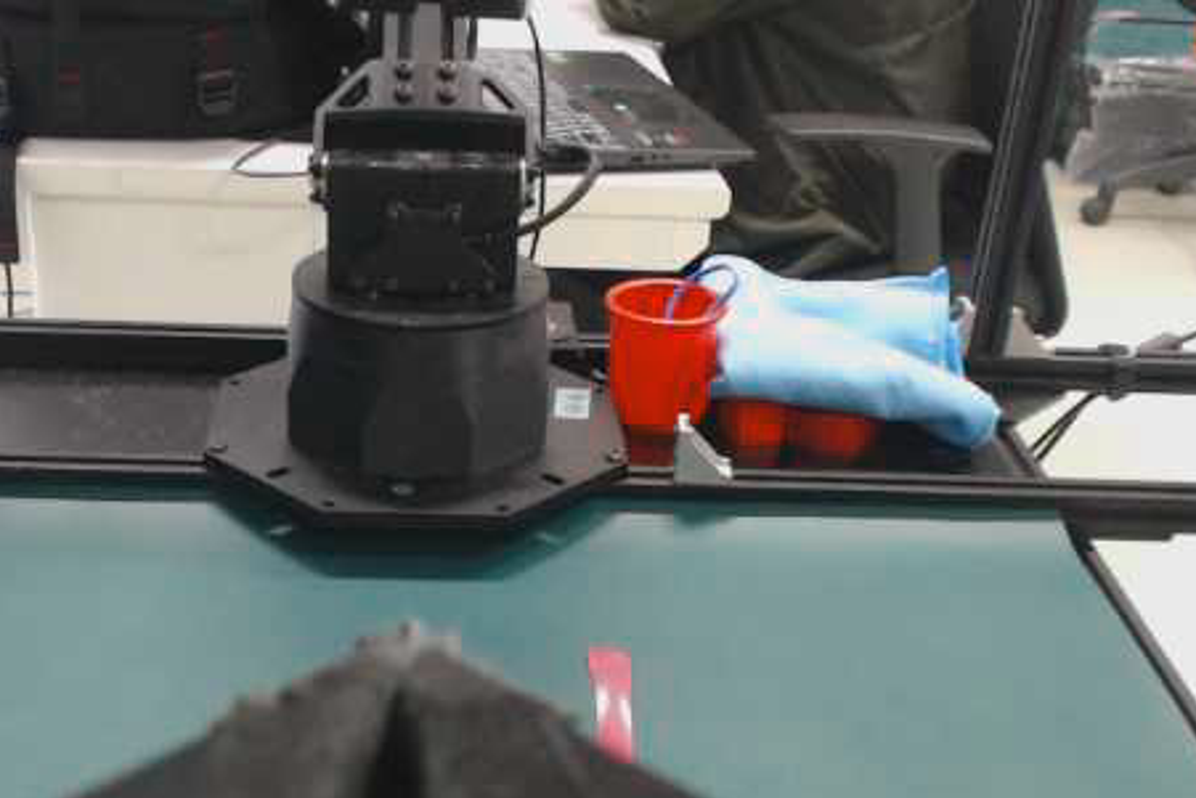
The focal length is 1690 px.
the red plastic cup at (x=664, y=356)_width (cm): 5.4
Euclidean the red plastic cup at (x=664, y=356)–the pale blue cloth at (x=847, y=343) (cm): 9.3
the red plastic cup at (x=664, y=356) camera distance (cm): 84.3
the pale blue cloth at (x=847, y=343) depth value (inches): 33.4
